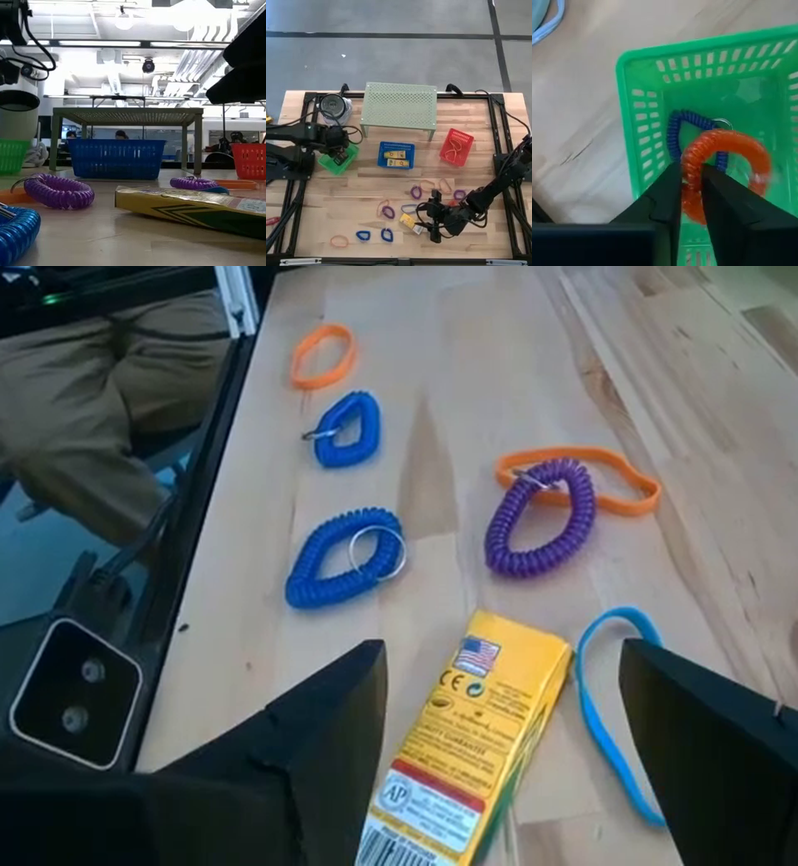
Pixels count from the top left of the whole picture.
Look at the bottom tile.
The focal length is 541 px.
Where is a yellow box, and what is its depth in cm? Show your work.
Location: (470, 733)
Edge pixels: (413, 728), (515, 780)
Span in pixels = √((515 − 413)² + (780 − 728)²) = 114 px
Real span ≈ 3.6 cm
Distance = focal length × real span / span in pixels = 541 × 3.6 / 114 = 17.1 cm
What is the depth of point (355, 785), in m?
0.083
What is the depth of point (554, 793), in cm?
16.9
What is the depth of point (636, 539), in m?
0.225
